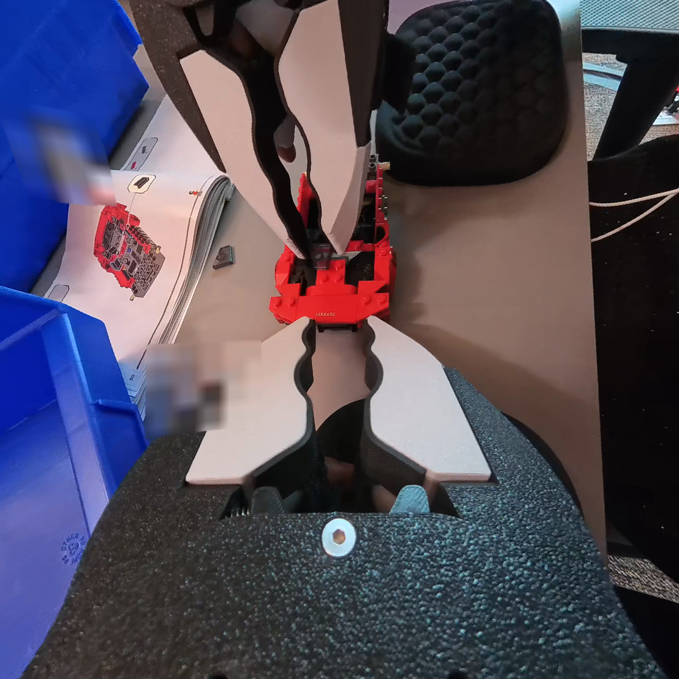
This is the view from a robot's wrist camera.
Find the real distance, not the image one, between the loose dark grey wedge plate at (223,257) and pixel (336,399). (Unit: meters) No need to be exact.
0.14
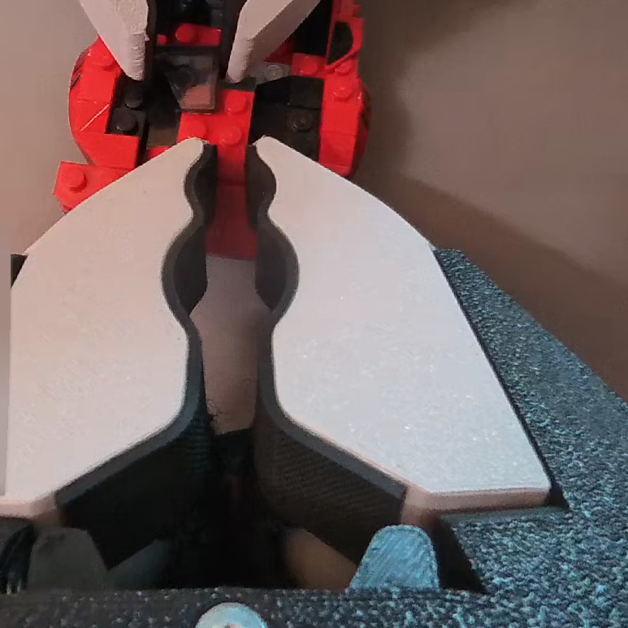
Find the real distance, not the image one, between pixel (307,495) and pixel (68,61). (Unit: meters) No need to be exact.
0.14
